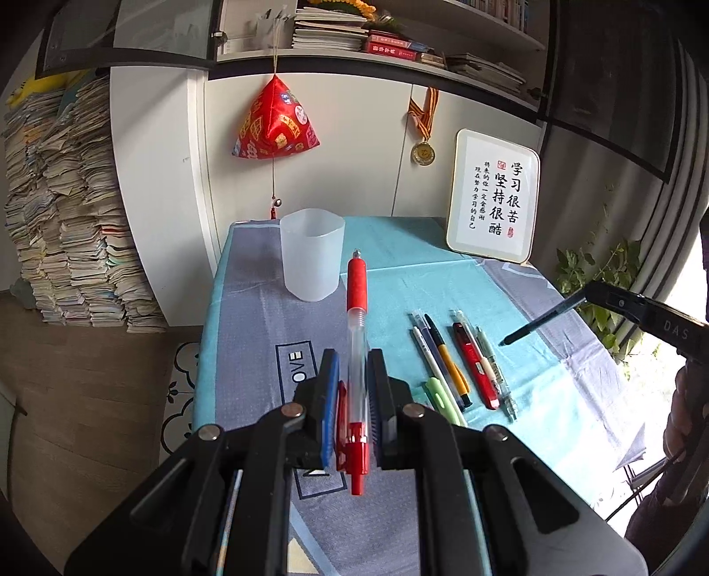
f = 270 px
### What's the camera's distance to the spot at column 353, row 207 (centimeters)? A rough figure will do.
About 75 cm.

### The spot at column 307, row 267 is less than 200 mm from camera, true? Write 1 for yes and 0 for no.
0

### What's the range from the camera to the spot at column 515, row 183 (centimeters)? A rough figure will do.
About 44 cm.

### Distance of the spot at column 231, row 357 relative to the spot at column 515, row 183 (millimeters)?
About 552 mm.

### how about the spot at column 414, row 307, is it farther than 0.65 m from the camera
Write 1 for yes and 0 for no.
0

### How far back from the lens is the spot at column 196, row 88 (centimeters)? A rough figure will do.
About 42 cm.

